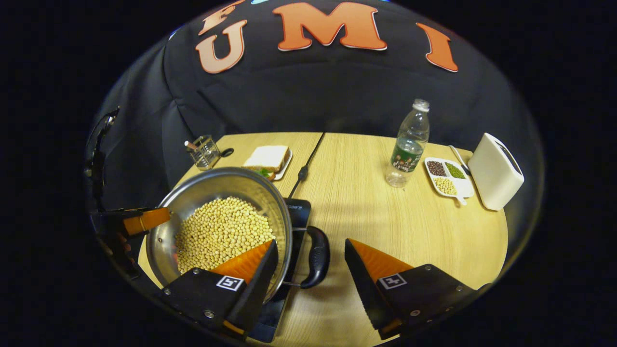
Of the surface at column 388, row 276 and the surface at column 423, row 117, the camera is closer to the surface at column 388, row 276.
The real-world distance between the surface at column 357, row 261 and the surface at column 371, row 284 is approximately 3.4 cm.
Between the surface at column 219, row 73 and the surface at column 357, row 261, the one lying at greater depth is the surface at column 219, row 73.
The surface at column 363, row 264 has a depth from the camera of 9.1 cm.
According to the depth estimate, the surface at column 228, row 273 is 7.4 cm from the camera.
